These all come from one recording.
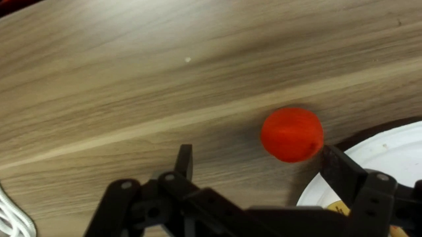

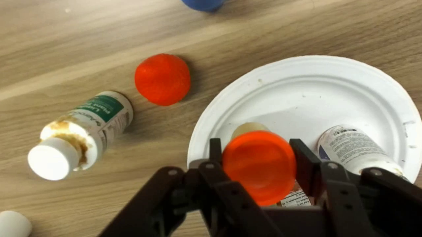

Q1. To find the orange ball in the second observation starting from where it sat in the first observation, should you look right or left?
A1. left

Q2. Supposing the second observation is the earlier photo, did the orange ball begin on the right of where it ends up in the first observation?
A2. no

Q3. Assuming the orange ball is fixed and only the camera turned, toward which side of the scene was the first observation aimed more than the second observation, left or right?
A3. left

